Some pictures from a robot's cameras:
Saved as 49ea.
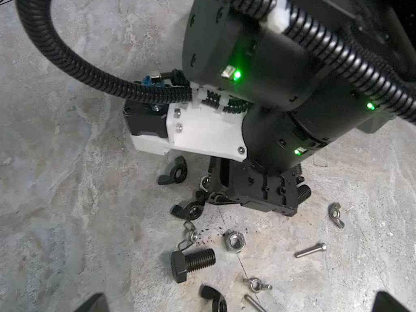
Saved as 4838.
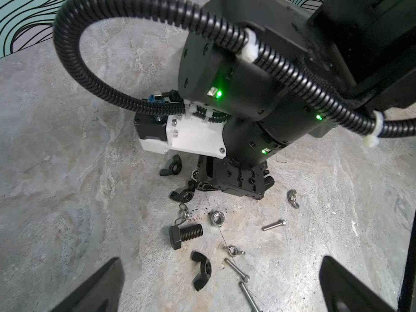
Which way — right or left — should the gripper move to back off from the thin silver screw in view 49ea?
Left.
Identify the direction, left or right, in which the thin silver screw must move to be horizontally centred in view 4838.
Left.
